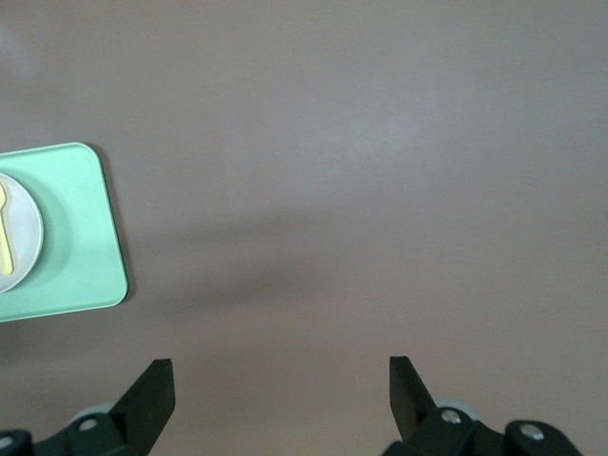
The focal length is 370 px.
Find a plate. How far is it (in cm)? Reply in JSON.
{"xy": [22, 218], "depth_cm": 58.2}
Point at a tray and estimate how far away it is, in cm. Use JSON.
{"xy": [77, 275], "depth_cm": 59.5}
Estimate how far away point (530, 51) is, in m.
0.539
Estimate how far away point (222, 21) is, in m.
0.539
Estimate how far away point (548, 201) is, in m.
0.571
